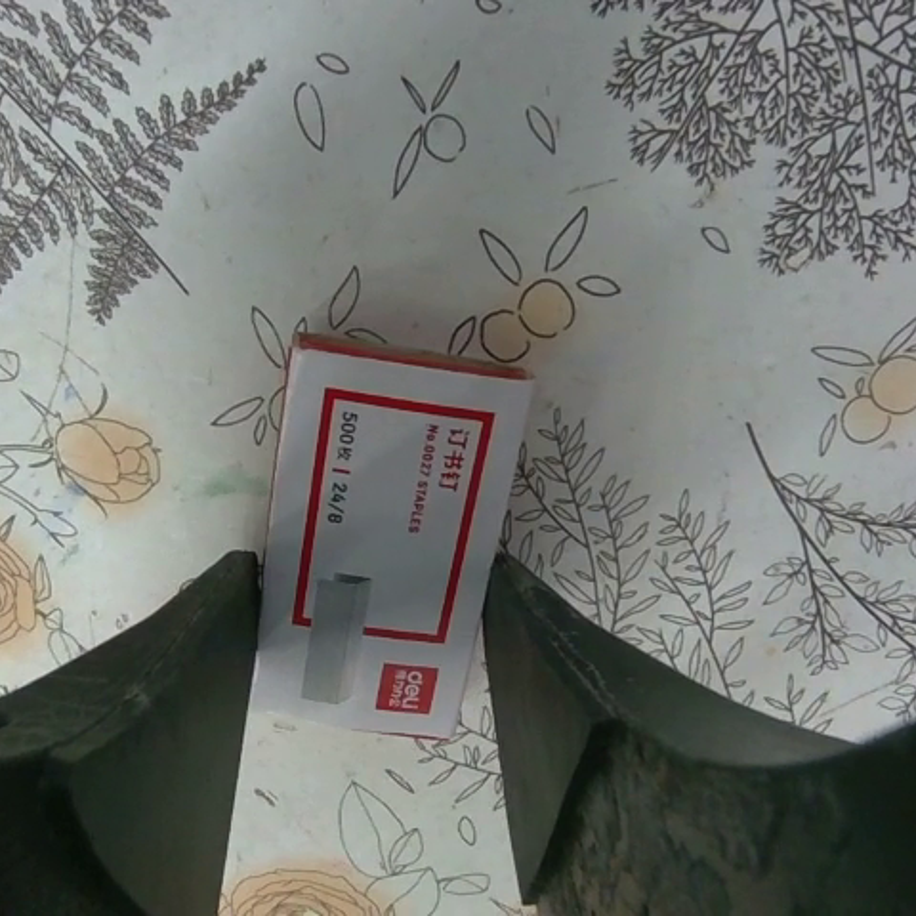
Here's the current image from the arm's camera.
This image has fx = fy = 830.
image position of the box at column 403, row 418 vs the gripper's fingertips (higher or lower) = Higher.
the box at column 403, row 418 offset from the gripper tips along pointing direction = 0.3 inches.
